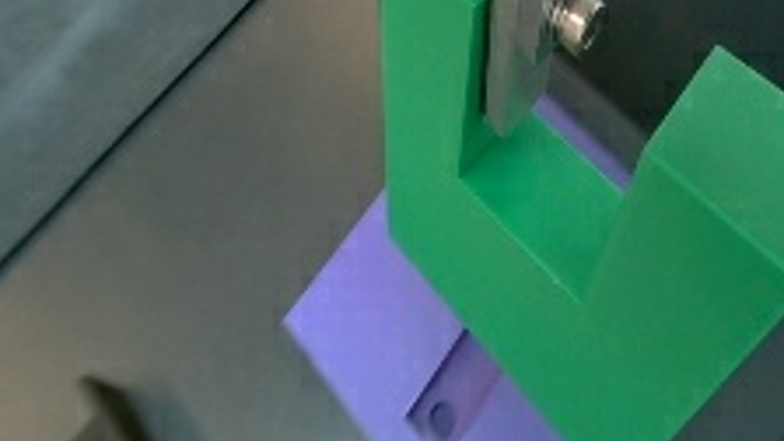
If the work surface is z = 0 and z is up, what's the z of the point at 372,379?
It's 5.4 centimeters up.

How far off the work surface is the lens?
It's 42.7 centimeters up.

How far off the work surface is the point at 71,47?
Its height is 5.3 centimeters.

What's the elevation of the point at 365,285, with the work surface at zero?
Its height is 5.4 centimeters.

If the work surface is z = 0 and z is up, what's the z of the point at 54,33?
It's 6.3 centimeters up.

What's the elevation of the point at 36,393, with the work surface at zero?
It's 0.0 centimeters up.

